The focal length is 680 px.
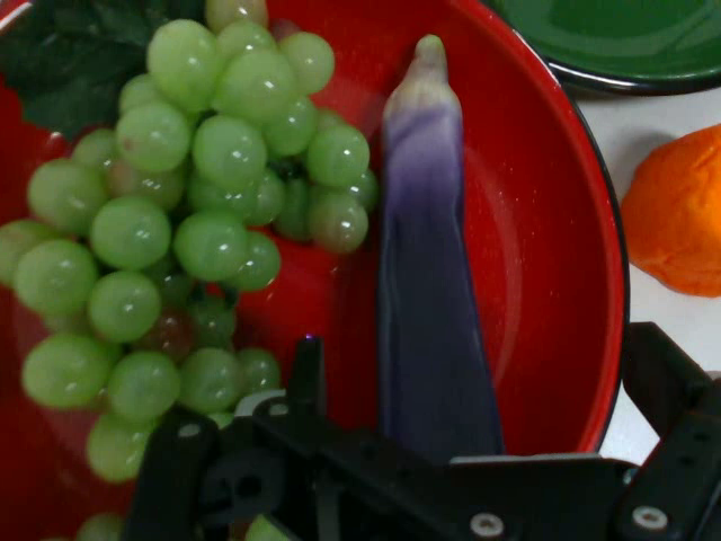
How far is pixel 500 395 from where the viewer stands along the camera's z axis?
0.839 feet

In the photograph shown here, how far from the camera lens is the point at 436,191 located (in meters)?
0.23

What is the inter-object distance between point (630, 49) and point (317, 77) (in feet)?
0.45

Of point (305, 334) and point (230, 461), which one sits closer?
point (230, 461)

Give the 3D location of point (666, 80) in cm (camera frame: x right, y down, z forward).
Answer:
(11.5, -7.1, 25.9)

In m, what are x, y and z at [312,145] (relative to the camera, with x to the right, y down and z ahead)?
(-0.016, -0.042, 0.228)

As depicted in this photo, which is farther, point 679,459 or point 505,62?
point 505,62

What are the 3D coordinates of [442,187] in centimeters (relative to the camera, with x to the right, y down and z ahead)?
(2.7, -2.7, 22.7)

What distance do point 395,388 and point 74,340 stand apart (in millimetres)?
92

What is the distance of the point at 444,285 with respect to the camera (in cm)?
21.7

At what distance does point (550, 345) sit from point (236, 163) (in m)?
0.13

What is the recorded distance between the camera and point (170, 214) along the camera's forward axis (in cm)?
20.6

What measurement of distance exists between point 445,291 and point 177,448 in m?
0.11

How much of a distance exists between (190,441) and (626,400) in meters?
0.20

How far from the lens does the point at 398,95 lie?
24.4cm

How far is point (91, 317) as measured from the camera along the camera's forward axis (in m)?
0.18

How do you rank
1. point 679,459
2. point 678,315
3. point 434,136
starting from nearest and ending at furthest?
point 679,459 → point 434,136 → point 678,315

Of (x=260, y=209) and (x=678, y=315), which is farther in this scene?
(x=678, y=315)

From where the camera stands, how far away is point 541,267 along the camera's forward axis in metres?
0.26

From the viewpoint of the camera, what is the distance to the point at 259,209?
225 mm

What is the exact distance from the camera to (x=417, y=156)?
0.761 feet

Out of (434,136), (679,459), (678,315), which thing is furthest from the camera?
(678,315)

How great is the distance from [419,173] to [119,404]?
118 mm
